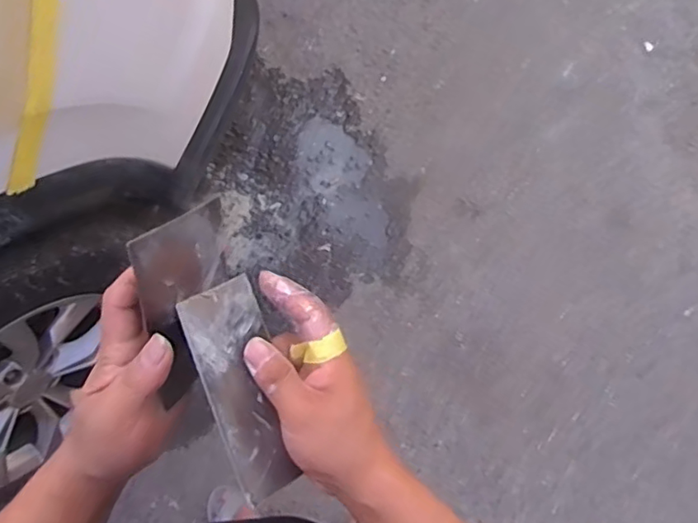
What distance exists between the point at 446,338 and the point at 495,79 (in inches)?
29.93

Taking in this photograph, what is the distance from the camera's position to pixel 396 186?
5.156 ft

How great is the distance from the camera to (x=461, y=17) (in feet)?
5.750

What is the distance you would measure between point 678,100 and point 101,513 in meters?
1.730

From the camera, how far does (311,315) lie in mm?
378

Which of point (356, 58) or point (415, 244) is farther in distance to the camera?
point (356, 58)

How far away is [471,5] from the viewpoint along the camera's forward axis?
1761mm

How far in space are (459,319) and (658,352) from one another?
48.4 centimetres

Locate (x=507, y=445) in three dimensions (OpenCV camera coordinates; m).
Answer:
(0.371, 0.429, 1.354)

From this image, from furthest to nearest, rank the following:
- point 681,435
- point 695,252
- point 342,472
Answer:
point 695,252, point 681,435, point 342,472

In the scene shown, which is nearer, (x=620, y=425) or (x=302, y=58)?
(x=620, y=425)

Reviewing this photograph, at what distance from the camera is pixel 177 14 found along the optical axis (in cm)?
89.8

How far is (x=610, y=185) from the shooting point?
152.0cm

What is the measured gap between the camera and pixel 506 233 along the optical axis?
58.76 inches

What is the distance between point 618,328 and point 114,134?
3.960ft

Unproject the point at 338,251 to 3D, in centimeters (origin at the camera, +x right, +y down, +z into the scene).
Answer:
(-2.7, -2.7, 153.0)

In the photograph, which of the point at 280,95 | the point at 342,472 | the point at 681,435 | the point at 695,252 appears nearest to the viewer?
the point at 342,472

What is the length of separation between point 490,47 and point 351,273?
0.795 metres

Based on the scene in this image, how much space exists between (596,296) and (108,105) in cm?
117.6

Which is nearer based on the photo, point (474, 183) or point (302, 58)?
point (474, 183)

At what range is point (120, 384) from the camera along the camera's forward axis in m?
0.313

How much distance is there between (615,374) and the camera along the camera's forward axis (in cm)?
139.0

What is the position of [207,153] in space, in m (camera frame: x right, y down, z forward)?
(-0.284, -0.218, 1.167)
